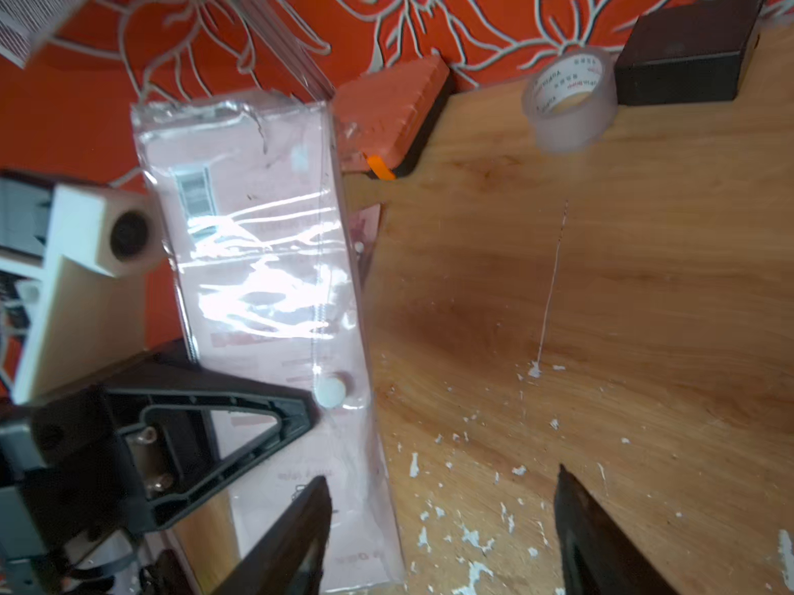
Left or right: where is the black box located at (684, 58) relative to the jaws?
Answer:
right
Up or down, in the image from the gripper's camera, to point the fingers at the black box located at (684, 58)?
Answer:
up
